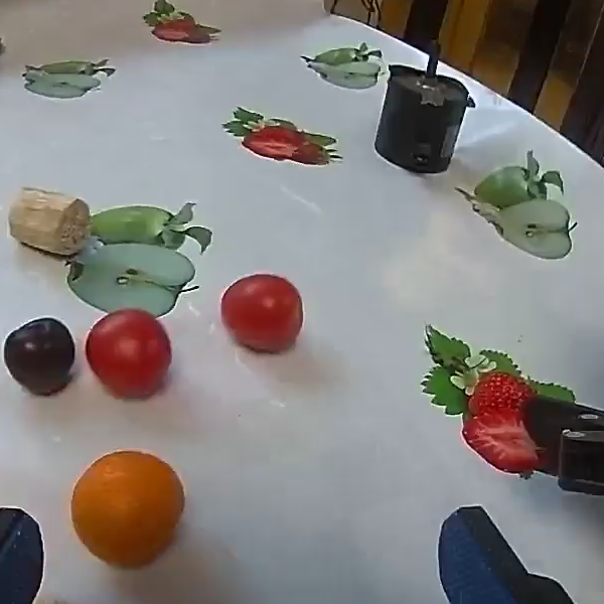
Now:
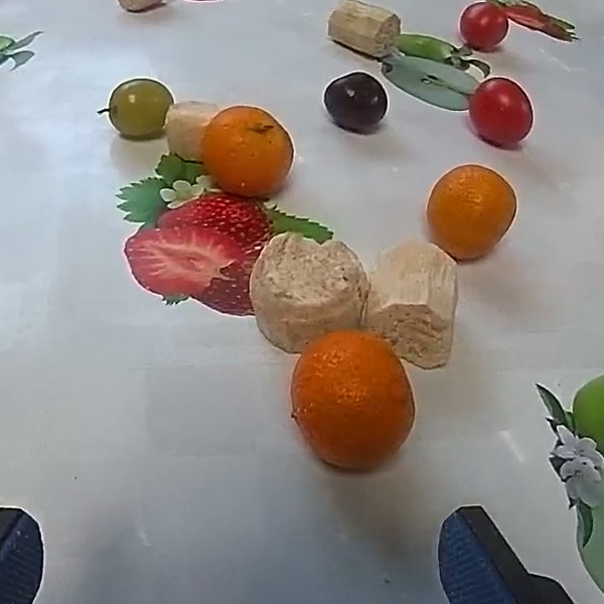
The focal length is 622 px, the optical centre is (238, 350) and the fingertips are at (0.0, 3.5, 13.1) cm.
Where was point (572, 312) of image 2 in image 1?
[280, 598]
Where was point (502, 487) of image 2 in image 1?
out of view
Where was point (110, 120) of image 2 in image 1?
out of view
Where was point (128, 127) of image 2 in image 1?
out of view
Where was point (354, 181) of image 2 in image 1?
[23, 458]
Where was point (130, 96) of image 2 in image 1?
out of view
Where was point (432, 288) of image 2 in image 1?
out of view
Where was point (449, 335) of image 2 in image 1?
out of view
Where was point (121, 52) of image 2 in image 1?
out of view
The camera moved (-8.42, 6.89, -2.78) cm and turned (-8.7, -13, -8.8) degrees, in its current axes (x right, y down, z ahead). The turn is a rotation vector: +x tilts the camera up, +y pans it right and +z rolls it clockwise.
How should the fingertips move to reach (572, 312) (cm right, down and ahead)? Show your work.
Match in image 1: (280, 598)
Lens distortion: too large to triangulate
Depth ≈ 21.5 cm
Right of the camera ≈ 12.9 cm
Down from the camera ≈ -1.5 cm
Offset = (right, down, depth) - fingertips = (12.9, -1.5, 21.5) - (0.0, 3.5, 13.1) = (12.9, -5.0, 8.4) cm
Would closing now pinch that exact spot? no
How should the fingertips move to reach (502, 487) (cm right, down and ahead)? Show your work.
Match in image 1: out of view, so can't triangulate
Depth ≈ 17.1 cm
Right of the camera ≈ 7.9 cm
Down from the camera ≈ 4.1 cm
Offset = (right, down, depth) - fingertips = (7.9, 4.1, 17.1) - (0.0, 3.5, 13.1) = (7.9, 0.6, 4.0) cm
Would closing now pinch that exact spot? no
